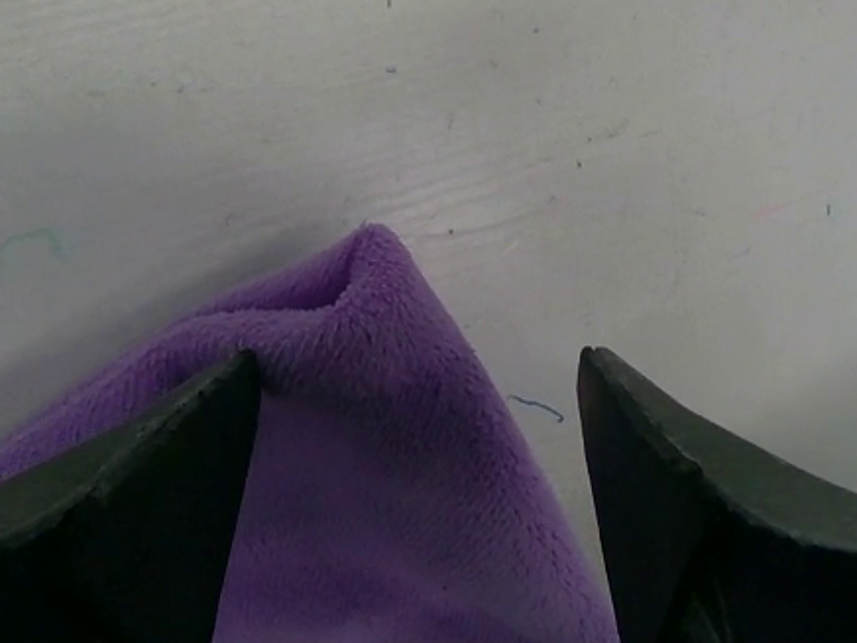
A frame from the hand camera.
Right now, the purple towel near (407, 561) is 68 mm from the gripper tips.
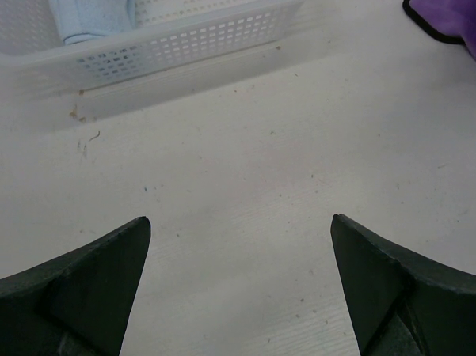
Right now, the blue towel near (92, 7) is 310 mm from the gripper tips.
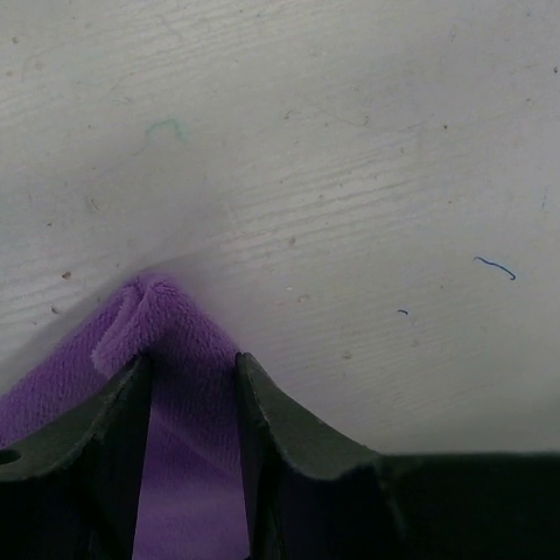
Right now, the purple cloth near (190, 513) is 96 mm from the gripper tips.
